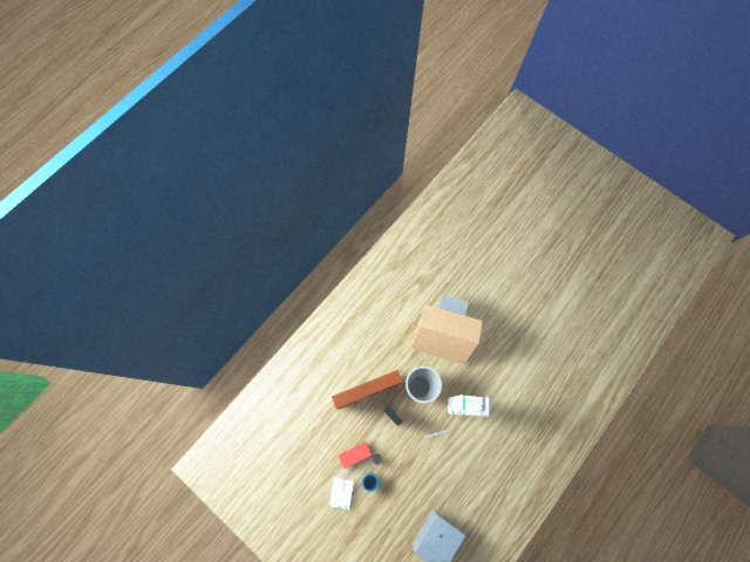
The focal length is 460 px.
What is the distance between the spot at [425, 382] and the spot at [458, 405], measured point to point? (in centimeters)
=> 13 centimetres
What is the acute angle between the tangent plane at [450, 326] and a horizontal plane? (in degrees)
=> 17 degrees
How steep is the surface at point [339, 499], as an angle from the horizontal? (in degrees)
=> 0 degrees
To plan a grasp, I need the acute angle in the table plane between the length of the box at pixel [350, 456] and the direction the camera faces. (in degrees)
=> 64 degrees
